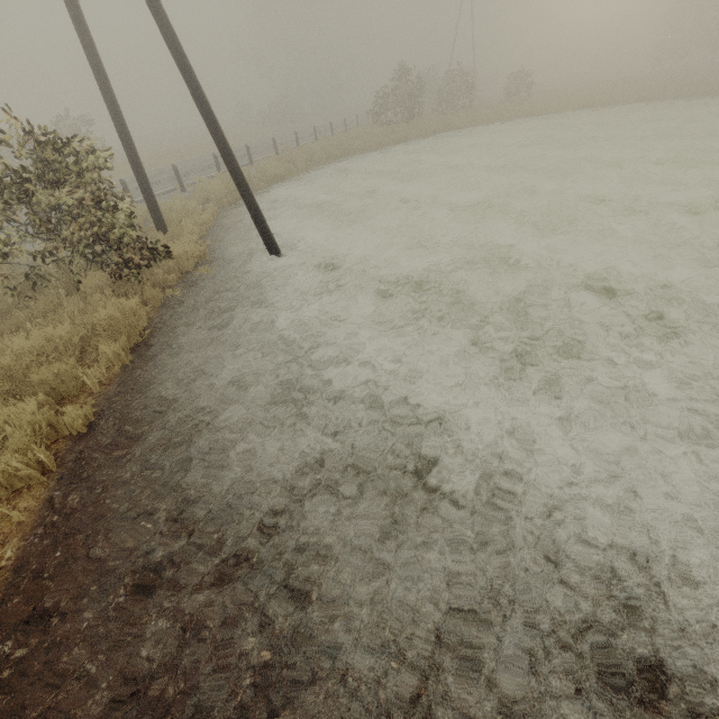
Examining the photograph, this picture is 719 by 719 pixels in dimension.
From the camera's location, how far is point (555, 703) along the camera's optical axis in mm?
2115

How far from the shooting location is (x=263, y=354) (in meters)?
5.34

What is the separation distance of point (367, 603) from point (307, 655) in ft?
1.65

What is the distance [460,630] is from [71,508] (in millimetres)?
3649

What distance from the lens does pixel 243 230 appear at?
34.6ft

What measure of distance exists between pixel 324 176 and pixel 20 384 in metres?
14.4

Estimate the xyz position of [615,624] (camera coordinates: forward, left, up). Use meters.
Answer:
(2.40, -1.70, -1.76)

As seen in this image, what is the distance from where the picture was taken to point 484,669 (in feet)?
7.45

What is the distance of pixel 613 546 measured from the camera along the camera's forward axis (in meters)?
2.78

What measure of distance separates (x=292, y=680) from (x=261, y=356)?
12.4 feet

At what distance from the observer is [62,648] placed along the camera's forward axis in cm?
255

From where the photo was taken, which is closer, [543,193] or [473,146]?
[543,193]

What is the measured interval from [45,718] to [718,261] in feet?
33.3

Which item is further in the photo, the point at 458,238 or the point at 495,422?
the point at 458,238

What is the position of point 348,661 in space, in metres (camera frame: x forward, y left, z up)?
(2.36, 0.07, -1.98)

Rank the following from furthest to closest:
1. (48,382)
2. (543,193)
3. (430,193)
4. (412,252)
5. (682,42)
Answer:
1. (682,42)
2. (430,193)
3. (543,193)
4. (412,252)
5. (48,382)

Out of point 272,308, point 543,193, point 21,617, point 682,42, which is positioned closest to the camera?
point 21,617

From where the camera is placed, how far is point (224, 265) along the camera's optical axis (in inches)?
331

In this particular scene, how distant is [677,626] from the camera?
92.8 inches

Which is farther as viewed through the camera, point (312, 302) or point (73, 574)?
point (312, 302)

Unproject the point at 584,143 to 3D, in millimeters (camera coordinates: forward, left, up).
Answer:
(16234, -10172, 9766)

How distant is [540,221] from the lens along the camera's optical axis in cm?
889

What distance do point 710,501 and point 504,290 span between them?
13.4 feet
